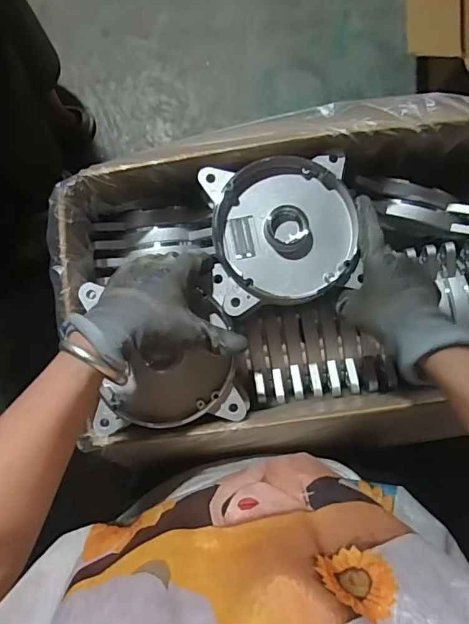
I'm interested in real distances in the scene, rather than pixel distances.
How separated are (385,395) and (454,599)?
11.35 inches

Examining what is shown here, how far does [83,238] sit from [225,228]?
5.66 inches

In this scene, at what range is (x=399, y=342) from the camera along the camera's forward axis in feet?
1.296

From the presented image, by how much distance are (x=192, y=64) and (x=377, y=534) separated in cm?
149.5

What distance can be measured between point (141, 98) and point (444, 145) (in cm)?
116.0

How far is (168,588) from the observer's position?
0.231 m

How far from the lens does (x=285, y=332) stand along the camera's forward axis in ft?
1.696

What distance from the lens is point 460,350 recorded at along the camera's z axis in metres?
0.389

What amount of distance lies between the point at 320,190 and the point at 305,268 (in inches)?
3.25

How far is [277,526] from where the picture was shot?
0.278 metres

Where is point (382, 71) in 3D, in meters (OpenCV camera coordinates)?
(0.461, -0.751, 1.489)

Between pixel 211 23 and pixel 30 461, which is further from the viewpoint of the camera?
pixel 211 23

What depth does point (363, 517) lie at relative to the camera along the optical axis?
0.886 feet

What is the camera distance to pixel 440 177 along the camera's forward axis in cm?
55.5

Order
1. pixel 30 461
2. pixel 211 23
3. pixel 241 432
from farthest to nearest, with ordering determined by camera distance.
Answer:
pixel 211 23 > pixel 241 432 > pixel 30 461

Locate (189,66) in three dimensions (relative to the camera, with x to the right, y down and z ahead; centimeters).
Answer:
(-13.5, -74.5, 145.1)

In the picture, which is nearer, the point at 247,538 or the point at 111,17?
the point at 247,538

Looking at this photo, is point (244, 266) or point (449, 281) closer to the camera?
point (244, 266)

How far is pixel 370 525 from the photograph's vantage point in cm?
26.1

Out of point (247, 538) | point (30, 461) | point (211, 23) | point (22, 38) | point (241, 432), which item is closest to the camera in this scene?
point (247, 538)

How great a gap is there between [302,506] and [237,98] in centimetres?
140.0

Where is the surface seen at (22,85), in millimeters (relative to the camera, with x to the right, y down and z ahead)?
(-478, -511, 1077)

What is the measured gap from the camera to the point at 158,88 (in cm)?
143.5
